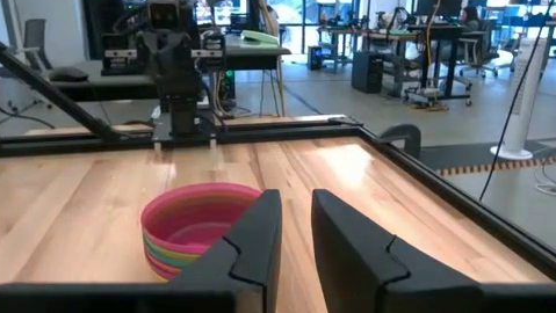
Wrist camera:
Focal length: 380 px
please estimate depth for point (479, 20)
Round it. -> 4.39 m
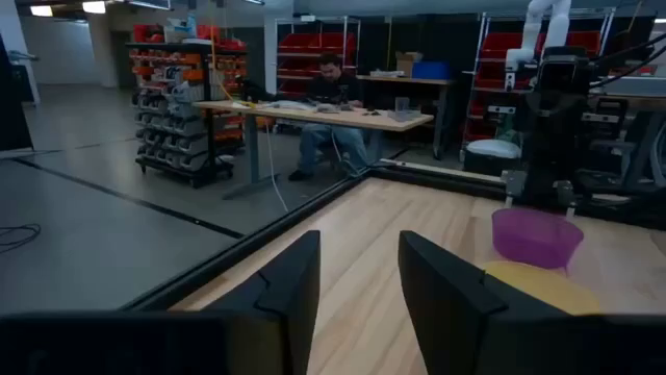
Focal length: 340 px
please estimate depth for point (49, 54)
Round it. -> 4.93 m
